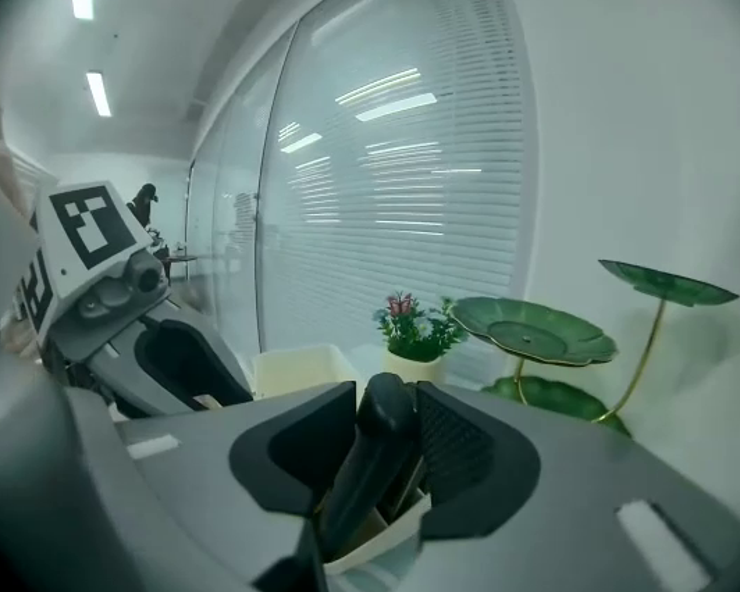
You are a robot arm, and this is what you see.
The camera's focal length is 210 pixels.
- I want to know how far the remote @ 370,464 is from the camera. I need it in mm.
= 91
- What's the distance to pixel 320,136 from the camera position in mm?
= 608
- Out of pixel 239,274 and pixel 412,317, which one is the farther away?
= pixel 239,274
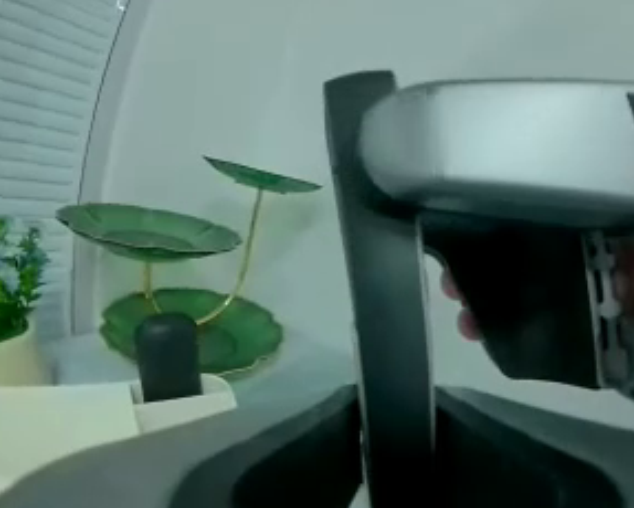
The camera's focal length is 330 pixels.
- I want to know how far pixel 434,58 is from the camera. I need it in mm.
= 443
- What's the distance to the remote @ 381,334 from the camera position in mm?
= 90
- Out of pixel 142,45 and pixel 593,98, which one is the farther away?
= pixel 142,45
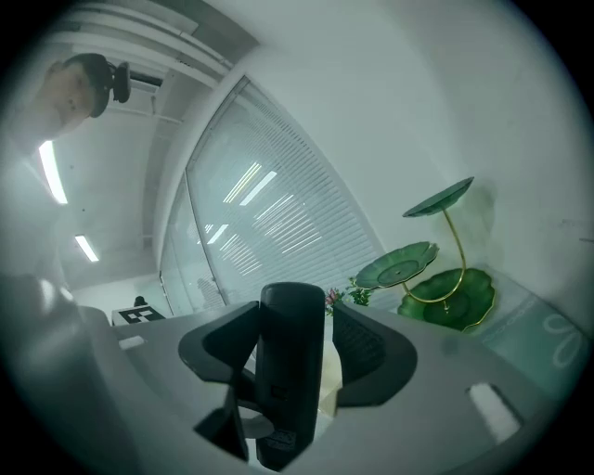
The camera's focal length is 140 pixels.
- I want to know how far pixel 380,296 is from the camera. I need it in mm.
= 422
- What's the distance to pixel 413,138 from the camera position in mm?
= 306
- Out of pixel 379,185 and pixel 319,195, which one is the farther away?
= pixel 319,195
